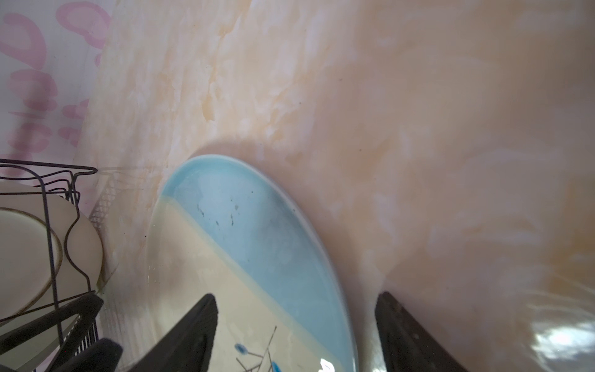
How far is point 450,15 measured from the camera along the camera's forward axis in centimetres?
8.0

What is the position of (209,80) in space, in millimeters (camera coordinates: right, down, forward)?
(-68, -78, 163)

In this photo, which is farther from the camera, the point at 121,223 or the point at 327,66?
the point at 121,223

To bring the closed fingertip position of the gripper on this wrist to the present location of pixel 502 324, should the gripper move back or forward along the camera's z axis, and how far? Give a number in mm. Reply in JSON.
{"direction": "back", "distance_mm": 20}

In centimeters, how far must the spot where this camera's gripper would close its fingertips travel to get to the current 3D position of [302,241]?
3.1

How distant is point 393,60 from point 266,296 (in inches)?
5.42

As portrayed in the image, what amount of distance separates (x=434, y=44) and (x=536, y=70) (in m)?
0.033

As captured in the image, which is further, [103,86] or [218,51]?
[103,86]

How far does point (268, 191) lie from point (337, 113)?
5.8 centimetres

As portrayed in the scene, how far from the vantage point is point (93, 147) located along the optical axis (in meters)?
0.334

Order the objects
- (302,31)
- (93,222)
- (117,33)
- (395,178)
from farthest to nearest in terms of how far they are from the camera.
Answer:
(93,222)
(117,33)
(302,31)
(395,178)

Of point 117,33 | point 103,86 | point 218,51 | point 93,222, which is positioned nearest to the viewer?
point 218,51

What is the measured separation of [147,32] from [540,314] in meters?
0.341

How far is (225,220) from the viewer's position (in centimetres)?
15.0

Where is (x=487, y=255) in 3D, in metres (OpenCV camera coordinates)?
(0.070, 0.024, 0.076)

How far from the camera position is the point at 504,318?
0.243ft

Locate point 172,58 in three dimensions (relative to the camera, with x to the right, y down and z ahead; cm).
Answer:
(-11.4, -11.2, 19.2)

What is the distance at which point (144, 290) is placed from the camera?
245 mm

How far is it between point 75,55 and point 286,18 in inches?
15.77

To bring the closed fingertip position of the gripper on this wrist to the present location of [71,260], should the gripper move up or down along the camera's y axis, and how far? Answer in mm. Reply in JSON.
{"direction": "down", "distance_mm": 40}

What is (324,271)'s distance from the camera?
109 millimetres

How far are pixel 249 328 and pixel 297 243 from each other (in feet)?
0.236

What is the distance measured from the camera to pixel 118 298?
0.958ft

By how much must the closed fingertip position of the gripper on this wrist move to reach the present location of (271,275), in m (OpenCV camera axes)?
(-0.014, 0.000, 0.034)

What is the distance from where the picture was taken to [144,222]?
0.777 ft

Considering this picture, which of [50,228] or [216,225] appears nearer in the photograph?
[216,225]

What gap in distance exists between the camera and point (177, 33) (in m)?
0.186
